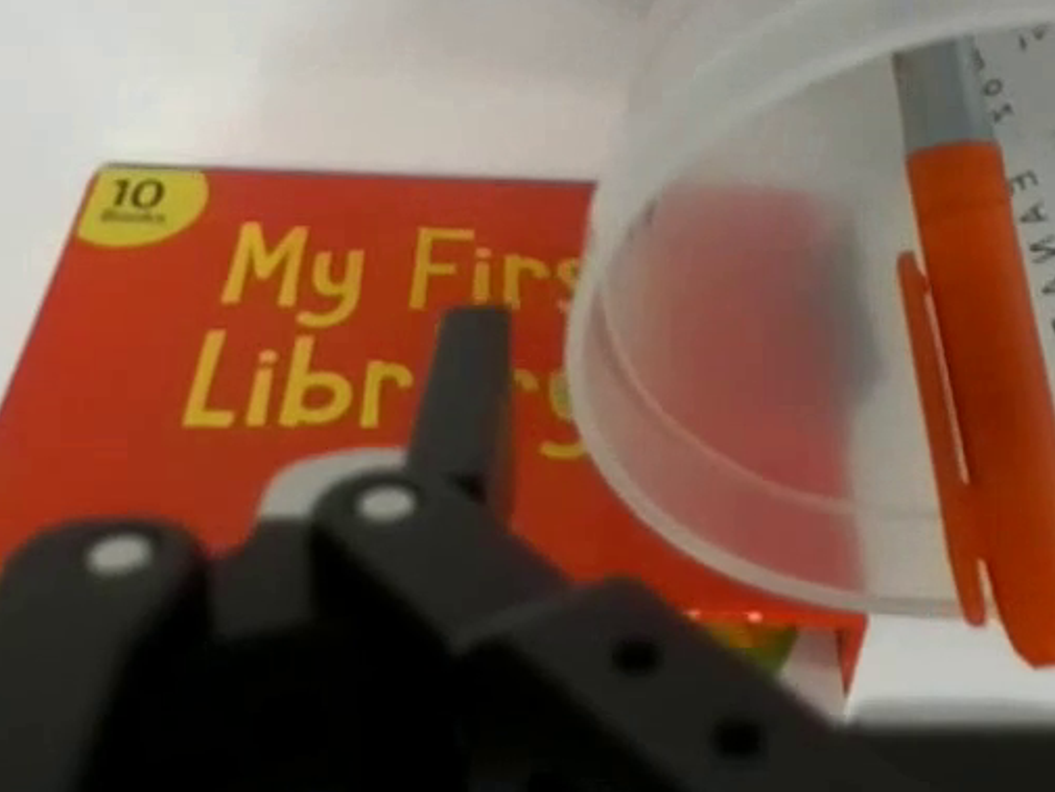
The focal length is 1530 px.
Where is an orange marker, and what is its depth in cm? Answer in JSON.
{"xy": [999, 464], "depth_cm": 18.4}
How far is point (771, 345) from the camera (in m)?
0.218
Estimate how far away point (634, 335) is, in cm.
18.7
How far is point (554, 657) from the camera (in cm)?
9.2
